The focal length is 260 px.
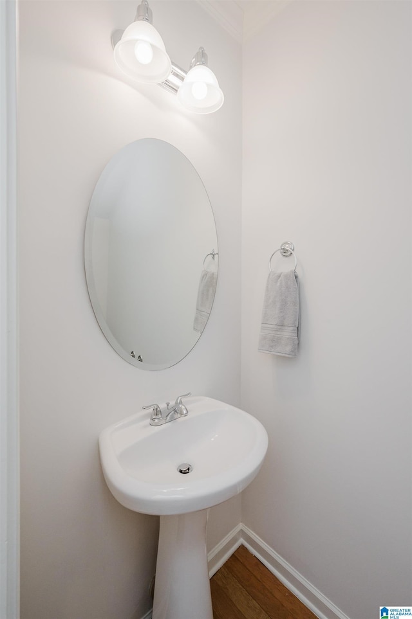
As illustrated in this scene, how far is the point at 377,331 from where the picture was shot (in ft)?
3.14

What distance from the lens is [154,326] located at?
1.06 m

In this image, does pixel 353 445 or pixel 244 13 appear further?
pixel 244 13

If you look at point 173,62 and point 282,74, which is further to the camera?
point 282,74

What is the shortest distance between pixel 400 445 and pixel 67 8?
177cm

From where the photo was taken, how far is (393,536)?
93 cm

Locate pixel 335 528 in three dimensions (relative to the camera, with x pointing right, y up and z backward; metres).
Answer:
(0.53, -0.89, -1.08)

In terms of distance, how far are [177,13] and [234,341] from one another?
1.48 metres

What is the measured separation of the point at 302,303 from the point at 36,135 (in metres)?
1.11

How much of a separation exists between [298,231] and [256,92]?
79 centimetres

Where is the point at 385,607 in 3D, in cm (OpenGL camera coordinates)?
(63, -105, -93)

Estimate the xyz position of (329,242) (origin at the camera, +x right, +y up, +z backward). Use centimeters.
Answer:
(51, 28, -108)

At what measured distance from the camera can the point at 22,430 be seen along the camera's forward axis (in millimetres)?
750

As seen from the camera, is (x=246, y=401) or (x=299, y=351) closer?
(x=299, y=351)

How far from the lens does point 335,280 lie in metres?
1.07

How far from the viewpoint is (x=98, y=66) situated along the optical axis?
0.88 metres

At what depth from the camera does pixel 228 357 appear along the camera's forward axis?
1391 mm

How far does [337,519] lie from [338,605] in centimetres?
34

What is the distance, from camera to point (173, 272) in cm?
112

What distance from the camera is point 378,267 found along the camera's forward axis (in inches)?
37.4

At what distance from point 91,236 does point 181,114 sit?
27.7 inches
